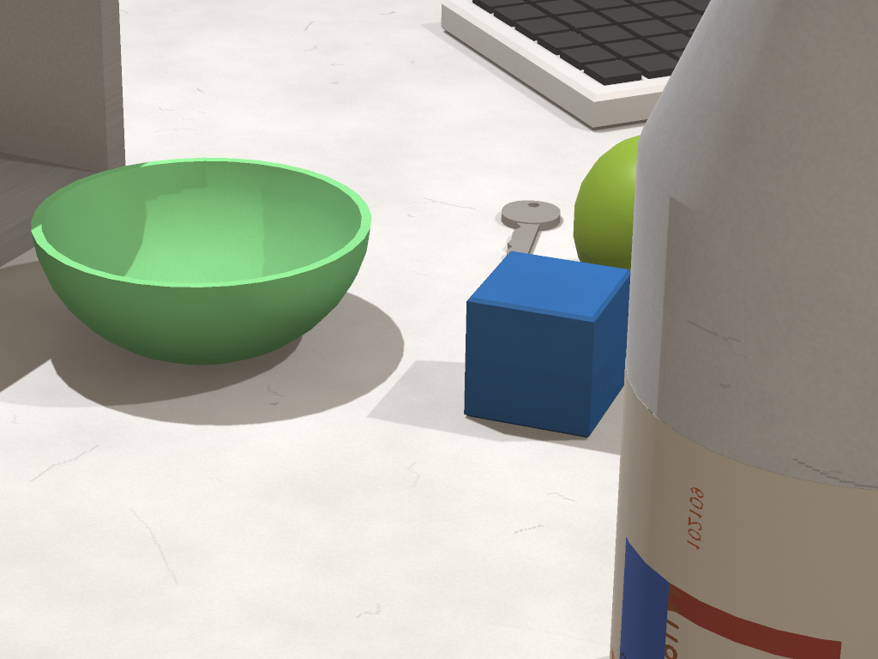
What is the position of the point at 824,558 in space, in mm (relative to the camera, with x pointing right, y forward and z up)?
(55, 352, -33)

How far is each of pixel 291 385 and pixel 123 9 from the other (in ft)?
1.202

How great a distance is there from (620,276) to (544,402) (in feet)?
0.141

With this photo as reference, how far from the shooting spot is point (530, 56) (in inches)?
37.19

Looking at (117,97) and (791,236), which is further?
(117,97)

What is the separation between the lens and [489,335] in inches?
26.81

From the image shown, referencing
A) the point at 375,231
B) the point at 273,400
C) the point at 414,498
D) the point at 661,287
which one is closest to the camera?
the point at 661,287

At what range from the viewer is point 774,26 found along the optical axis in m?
0.339

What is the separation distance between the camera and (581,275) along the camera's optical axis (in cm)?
69.4

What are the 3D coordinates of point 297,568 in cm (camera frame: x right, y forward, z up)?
(-3.6, 61.7, -6.0)

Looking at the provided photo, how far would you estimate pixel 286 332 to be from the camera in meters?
0.706

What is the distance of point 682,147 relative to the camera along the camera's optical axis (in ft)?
1.149

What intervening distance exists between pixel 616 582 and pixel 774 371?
0.205ft

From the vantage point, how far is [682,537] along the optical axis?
36.6 centimetres

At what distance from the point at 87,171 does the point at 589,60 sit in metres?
0.207

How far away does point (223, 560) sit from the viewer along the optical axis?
62.0cm

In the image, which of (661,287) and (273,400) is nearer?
(661,287)
